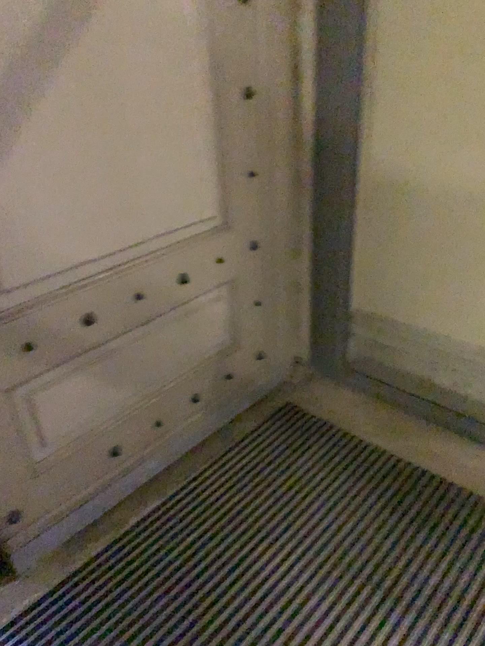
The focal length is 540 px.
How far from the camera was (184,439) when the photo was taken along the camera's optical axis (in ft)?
6.66

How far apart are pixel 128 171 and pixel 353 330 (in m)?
1.40

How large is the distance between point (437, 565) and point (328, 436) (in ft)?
2.06

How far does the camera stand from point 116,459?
182 centimetres

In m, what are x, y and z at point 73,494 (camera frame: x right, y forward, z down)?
(-0.54, 1.72, 0.57)

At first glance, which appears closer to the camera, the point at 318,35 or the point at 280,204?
the point at 318,35

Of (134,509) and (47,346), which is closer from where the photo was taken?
(47,346)

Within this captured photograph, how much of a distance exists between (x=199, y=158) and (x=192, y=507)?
1.16 meters

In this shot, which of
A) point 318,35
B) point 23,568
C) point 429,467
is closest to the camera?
point 23,568

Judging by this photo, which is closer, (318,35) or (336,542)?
(336,542)

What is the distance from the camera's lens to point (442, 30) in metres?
1.80

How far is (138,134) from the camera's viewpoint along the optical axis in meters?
1.52

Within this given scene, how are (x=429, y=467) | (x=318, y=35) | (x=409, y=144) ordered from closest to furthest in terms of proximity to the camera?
1. (x=318, y=35)
2. (x=429, y=467)
3. (x=409, y=144)

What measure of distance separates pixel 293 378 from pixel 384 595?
1044mm

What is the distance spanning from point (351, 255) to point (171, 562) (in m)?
1.46

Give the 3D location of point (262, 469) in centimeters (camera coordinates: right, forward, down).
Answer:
(8, 196, 56)

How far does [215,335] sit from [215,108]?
0.80 meters

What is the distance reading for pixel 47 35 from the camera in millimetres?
1253

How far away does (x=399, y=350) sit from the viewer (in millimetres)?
2396

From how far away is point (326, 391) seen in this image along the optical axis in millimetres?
2357

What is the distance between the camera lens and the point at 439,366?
2.28 metres

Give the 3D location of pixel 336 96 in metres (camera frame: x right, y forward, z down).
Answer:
(0.34, 1.94, -0.80)

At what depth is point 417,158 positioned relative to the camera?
205cm
